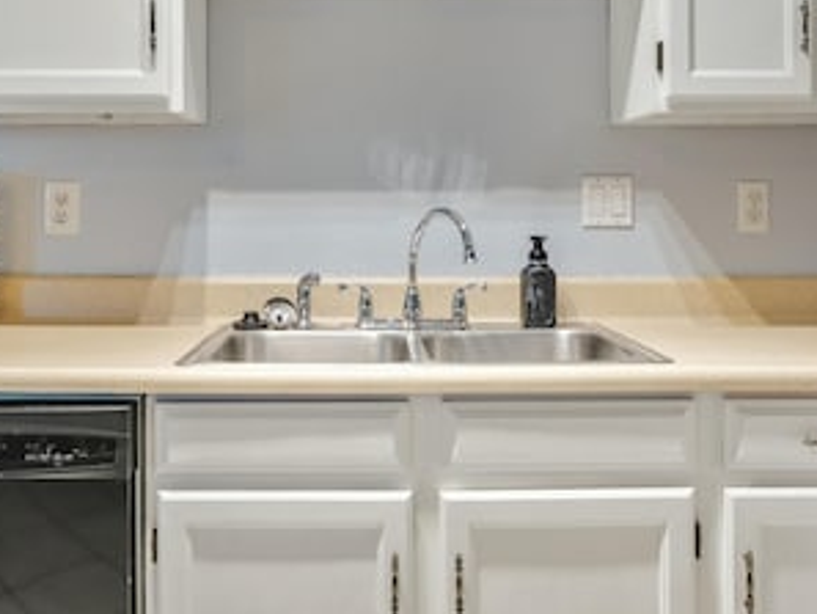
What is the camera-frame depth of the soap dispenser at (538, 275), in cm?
186.5
